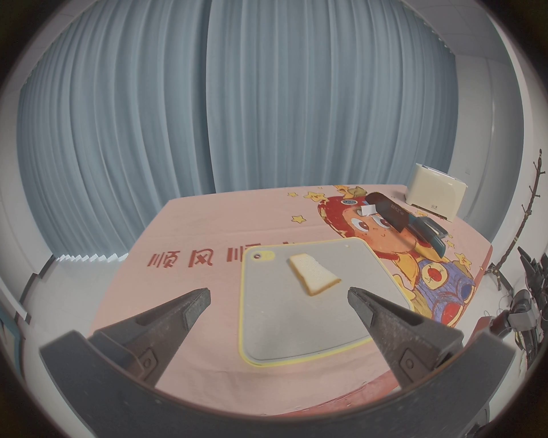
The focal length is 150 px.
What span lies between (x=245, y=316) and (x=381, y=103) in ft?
5.217

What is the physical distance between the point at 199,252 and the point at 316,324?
0.242m

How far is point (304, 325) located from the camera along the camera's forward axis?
16.3 cm

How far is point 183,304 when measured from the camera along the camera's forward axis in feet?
0.228

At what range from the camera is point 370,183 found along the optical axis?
1.273m

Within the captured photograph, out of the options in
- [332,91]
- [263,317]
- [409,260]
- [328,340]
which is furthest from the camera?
[332,91]

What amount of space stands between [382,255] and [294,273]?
191 millimetres

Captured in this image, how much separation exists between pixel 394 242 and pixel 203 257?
42.1 cm

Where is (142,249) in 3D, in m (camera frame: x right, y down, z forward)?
(-0.306, 0.069, 0.275)

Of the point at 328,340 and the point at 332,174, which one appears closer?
the point at 328,340

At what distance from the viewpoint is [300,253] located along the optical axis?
0.897ft

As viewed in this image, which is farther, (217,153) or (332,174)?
(332,174)

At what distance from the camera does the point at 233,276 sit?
23.2 cm

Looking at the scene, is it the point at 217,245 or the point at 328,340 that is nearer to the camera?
the point at 328,340

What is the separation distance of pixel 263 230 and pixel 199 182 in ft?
2.641

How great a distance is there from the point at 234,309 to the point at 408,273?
31.3 centimetres

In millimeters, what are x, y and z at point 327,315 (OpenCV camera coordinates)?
(70, 128, 172)

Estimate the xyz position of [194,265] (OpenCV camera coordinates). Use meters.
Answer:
(-0.146, 0.085, 0.248)

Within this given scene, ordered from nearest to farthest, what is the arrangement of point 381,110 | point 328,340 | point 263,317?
1. point 328,340
2. point 263,317
3. point 381,110

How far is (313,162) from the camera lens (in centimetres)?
105.1

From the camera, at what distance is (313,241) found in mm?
303

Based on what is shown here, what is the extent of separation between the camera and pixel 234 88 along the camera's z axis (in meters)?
0.701

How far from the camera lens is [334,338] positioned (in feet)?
0.473
